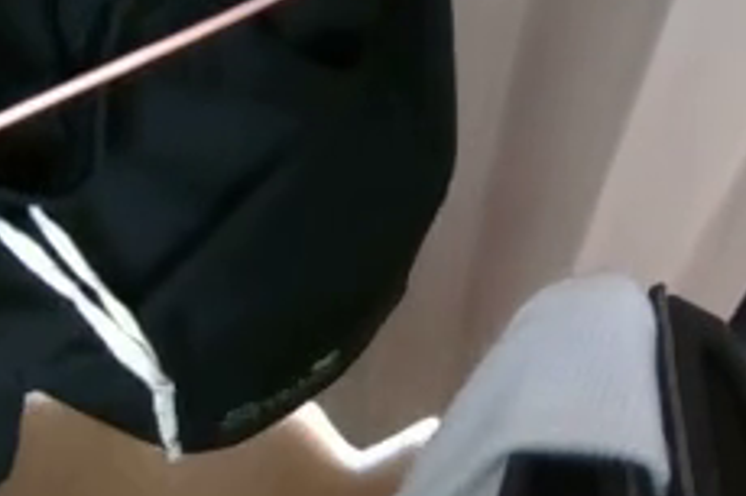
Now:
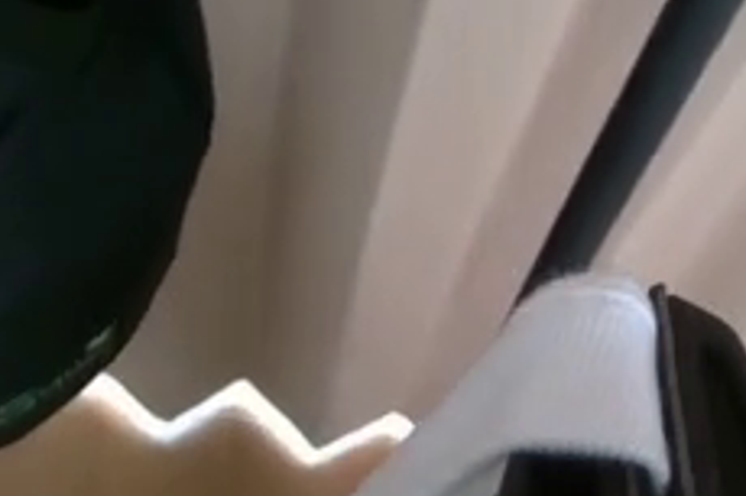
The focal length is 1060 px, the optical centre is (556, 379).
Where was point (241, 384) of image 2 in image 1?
[429, 422]
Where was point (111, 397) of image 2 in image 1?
[319, 427]
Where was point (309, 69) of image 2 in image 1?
[530, 129]
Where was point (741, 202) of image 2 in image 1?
out of view
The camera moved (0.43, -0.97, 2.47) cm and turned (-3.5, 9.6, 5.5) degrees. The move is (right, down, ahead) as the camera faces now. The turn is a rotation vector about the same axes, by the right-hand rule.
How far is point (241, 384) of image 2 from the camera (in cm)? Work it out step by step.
Same point in image 1: (429, 422)
Lens distortion: small
Without the rotation = (429, 422) rotated by (3.5, -9.6, -5.5) degrees = (246, 379)
Parallax in x = 246 - 241 = 5 px, too small to triangulate
Estimated depth: about 134.6 cm
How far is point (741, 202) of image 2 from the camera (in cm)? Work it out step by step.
Same point in image 1: out of view, so can't triangulate
Estimated depth: about 101.3 cm
